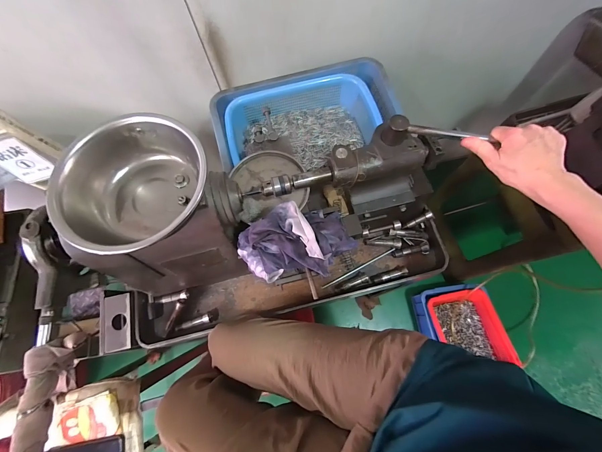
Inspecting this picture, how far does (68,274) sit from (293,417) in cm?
41.0

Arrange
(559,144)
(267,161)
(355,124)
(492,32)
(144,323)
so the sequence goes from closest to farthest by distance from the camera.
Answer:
(559,144), (267,161), (144,323), (355,124), (492,32)

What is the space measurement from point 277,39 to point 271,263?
1.966 ft

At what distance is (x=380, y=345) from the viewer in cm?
42.5

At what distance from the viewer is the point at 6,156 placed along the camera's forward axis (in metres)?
0.421

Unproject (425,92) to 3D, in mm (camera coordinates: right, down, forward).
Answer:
(432, -464, 924)

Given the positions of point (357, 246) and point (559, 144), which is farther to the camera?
point (357, 246)

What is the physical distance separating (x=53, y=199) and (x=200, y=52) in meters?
0.513

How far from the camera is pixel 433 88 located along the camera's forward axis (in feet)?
3.014

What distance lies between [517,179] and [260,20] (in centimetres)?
62.9

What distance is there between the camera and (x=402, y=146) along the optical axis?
41.7 cm

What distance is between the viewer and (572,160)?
0.638 meters

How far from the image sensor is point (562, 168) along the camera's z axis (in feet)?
1.078

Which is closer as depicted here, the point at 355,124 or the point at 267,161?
the point at 267,161

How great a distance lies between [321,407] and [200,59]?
31.09 inches

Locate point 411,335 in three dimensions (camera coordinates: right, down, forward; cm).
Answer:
(17.6, 17.4, 42.3)

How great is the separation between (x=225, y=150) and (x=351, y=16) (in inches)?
19.21

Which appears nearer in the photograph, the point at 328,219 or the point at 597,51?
the point at 328,219

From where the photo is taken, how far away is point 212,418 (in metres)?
0.387

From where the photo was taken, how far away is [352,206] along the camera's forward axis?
0.498m

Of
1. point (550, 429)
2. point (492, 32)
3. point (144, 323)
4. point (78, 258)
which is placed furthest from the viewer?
point (492, 32)

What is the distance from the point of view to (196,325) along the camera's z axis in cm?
57.6

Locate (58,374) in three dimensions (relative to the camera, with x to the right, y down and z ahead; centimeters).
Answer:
(-34.2, 20.9, 37.5)
